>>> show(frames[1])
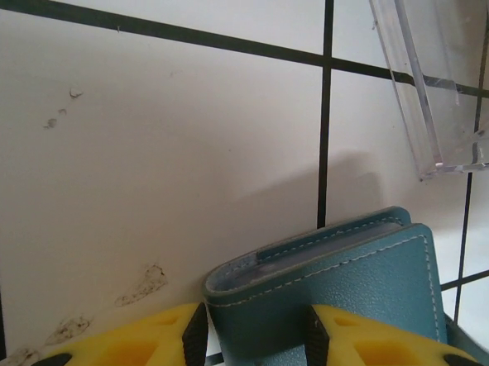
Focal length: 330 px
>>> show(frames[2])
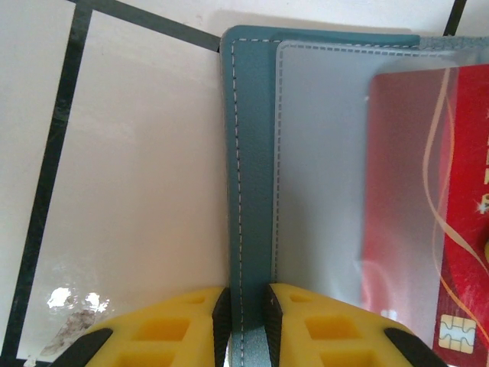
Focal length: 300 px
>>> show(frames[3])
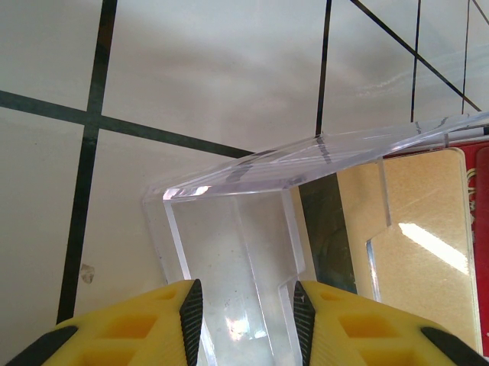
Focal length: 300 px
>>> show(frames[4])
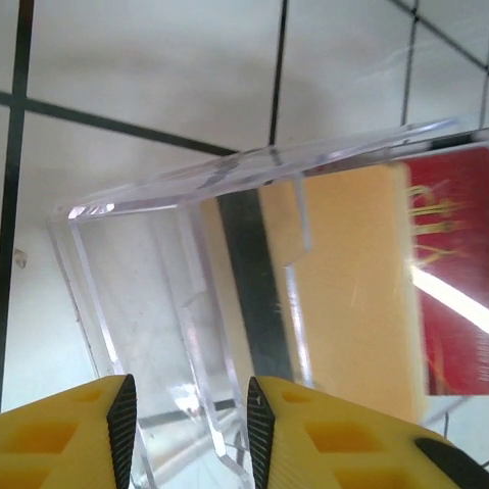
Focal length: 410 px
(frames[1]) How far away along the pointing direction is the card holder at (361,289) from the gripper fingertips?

about 7 mm

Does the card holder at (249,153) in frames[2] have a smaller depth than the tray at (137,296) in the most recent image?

yes

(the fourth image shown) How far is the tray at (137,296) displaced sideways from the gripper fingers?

left: 18 mm

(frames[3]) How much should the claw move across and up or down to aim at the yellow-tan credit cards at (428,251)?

right: 59 mm / up: 9 mm

